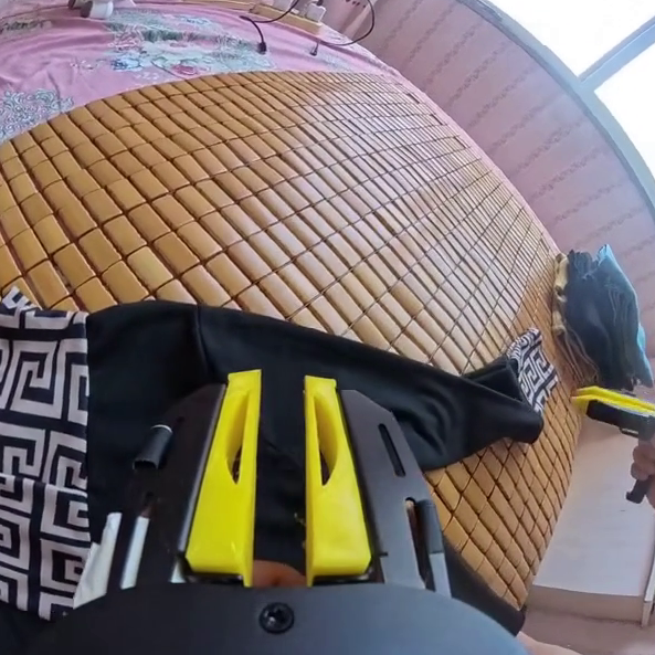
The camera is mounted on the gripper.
Could you tell me how far apart the point at x=94, y=435 and the point at x=500, y=429 really are?
Roughly 41.8 cm in a straight line.
Could you tell me how far apart the point at x=50, y=244 and the point at x=315, y=349 really are?
Roughly 26.2 cm in a straight line.
Could you tell me how far apart the point at x=200, y=157 and the point at x=177, y=140 really are?
Roughly 4.3 cm in a straight line.
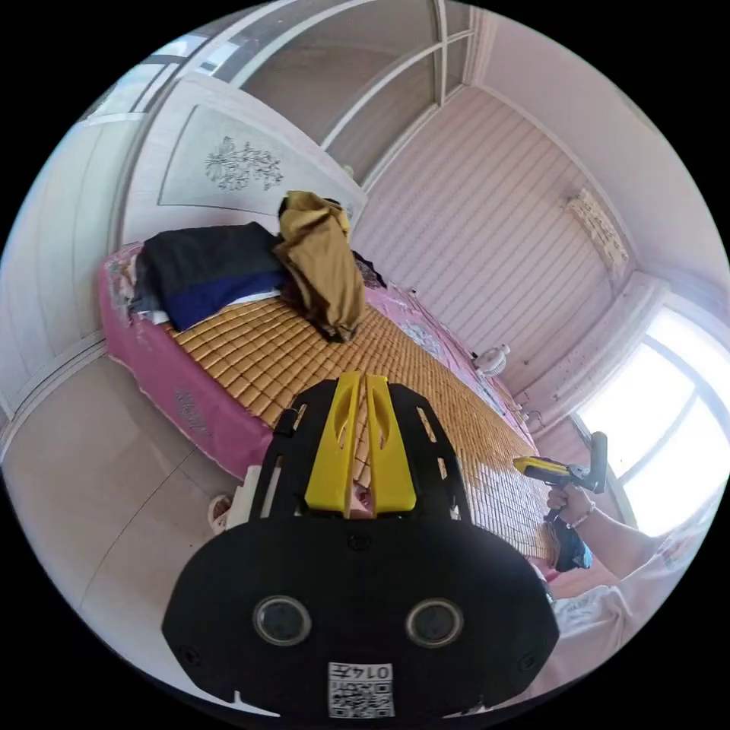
Could you tell me how far apart the point at x=384, y=236 and the point at x=326, y=321 really are?
Roughly 157.3 cm in a straight line.
Could you tell me how far apart the point at x=193, y=367 and the point at x=427, y=287 really are?
Roughly 201.9 cm in a straight line.
Could you tell me how far apart the point at x=494, y=243 and the point at x=471, y=376 really are?
Roughly 126.4 cm in a straight line.
